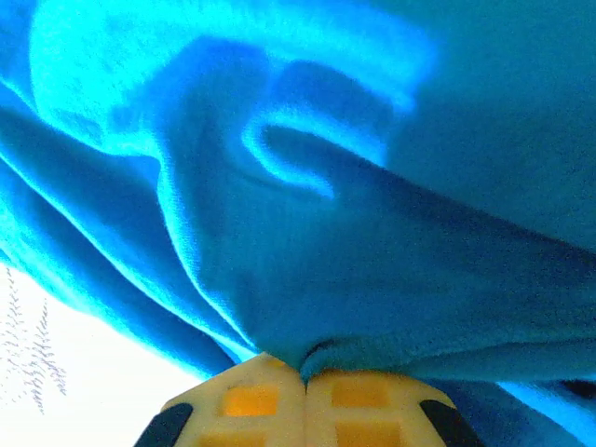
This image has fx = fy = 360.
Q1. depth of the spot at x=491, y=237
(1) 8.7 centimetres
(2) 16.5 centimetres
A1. (1)

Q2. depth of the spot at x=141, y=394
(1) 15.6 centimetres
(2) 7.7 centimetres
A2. (1)

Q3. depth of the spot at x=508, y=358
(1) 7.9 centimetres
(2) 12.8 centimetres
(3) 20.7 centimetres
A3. (1)

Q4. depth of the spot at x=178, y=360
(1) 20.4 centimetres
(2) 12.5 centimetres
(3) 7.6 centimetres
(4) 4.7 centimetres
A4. (2)

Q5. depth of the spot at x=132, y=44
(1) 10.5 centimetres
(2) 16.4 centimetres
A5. (1)

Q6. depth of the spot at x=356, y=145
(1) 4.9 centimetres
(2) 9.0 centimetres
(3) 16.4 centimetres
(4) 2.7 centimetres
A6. (2)

